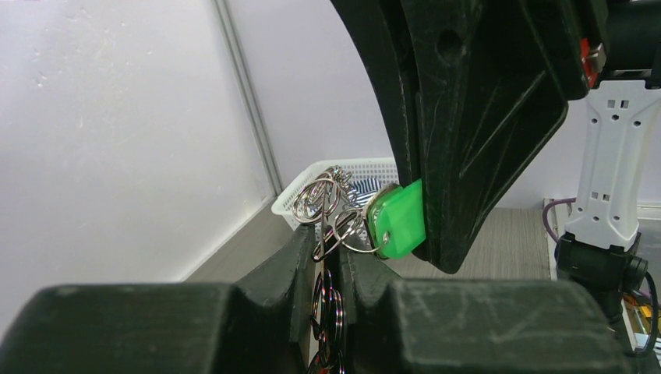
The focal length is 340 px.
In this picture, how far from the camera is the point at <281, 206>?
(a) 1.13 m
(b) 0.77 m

(b) 0.77 m

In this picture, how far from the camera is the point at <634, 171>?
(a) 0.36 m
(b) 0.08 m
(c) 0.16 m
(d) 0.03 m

(a) 0.36 m

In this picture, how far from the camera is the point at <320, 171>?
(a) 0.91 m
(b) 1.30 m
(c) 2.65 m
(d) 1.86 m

(a) 0.91 m

